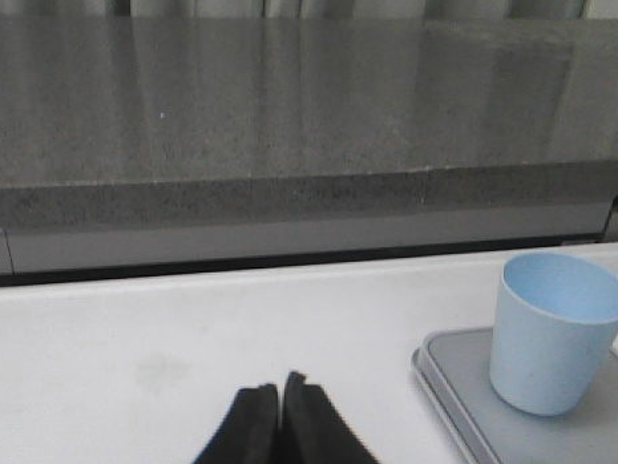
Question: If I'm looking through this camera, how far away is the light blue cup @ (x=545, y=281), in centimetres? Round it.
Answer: About 42cm

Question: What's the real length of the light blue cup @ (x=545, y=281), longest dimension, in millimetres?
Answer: About 101mm

